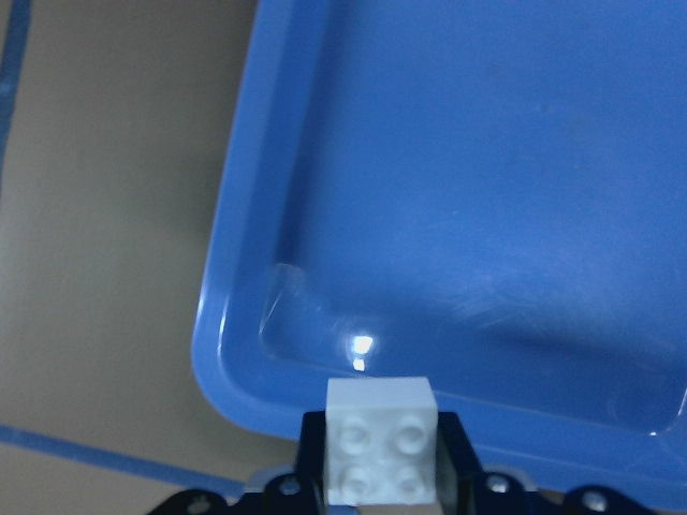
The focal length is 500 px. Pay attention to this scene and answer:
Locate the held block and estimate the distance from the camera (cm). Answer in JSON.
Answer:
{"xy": [382, 440], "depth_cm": 13.7}

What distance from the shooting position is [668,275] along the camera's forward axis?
0.237m

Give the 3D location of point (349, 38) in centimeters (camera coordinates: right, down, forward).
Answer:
(-0.1, -9.2, 21.1)

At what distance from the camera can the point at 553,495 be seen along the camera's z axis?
230mm

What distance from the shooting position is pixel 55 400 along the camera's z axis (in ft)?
0.819

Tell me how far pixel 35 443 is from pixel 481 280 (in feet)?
0.782

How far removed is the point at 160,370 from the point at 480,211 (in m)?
0.170

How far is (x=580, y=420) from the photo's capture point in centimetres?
24.2

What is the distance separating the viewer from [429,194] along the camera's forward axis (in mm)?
227

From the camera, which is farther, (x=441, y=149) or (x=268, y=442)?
(x=268, y=442)

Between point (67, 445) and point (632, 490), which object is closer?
point (632, 490)

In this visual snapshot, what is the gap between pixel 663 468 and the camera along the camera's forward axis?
0.231 metres

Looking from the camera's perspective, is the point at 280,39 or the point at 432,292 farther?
the point at 432,292

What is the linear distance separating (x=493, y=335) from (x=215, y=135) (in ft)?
0.517

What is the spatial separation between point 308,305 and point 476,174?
0.321 feet

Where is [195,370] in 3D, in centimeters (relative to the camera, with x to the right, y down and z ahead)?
(-6.7, 4.9, 21.4)

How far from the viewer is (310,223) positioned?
0.229 meters

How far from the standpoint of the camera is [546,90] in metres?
0.217
